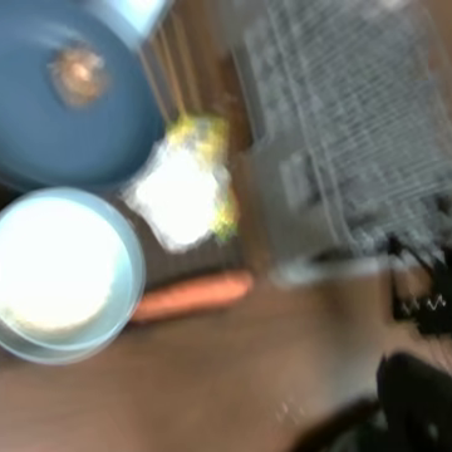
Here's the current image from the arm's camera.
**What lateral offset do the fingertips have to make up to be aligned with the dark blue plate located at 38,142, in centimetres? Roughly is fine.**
13 cm to the left.

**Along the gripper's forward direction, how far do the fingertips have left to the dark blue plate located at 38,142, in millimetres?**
285 mm.

